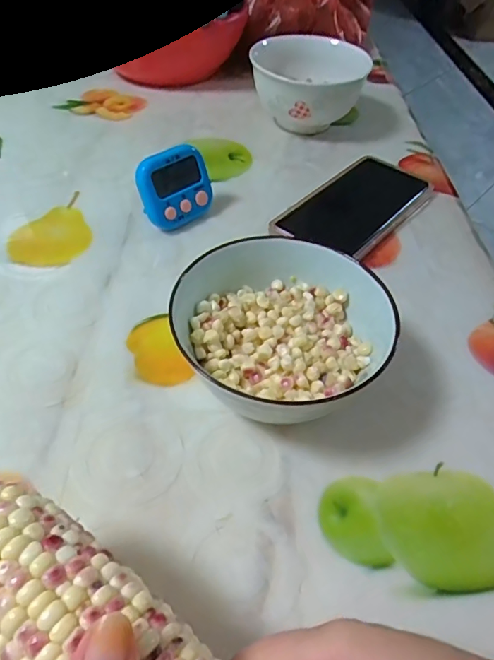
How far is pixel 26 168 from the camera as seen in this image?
0.468 meters

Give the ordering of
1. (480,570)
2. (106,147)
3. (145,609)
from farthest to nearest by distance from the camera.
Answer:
(106,147)
(480,570)
(145,609)

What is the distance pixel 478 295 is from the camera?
374 millimetres

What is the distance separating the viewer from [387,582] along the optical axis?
23.7 centimetres

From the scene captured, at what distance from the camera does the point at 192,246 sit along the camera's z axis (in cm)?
40.1

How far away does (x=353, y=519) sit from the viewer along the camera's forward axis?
0.256 m

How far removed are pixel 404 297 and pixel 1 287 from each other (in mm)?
301

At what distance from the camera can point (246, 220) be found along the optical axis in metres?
0.425

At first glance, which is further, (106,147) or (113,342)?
(106,147)

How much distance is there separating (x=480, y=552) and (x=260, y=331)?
0.164 meters

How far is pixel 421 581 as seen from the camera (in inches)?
9.35

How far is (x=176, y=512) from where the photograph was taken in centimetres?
25.6

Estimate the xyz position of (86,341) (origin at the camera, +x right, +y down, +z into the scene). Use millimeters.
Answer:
(-109, 8, 328)

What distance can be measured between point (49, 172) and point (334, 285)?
31.6 centimetres

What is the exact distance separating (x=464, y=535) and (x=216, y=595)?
13.1 cm

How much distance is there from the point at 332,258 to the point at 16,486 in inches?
8.34

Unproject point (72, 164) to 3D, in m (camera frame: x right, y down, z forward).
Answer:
(-0.172, -0.163, 0.478)

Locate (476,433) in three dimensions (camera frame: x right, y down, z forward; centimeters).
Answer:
(13.9, 6.3, 29.5)

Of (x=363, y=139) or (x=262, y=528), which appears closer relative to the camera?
(x=262, y=528)

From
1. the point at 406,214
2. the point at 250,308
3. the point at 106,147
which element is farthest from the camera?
the point at 106,147

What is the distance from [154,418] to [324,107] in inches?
14.42

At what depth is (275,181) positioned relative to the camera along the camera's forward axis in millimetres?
468

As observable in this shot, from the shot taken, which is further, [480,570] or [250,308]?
[250,308]
